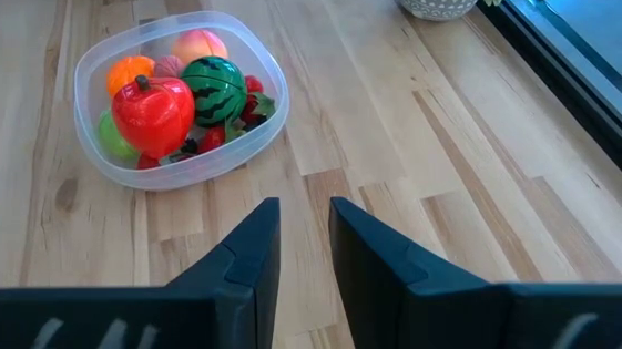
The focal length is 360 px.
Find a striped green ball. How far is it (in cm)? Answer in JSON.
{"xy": [213, 82], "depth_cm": 28.3}
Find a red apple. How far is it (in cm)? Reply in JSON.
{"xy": [153, 111], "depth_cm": 24.9}
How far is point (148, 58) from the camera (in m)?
0.323
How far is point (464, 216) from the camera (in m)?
0.293
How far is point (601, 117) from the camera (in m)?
0.332
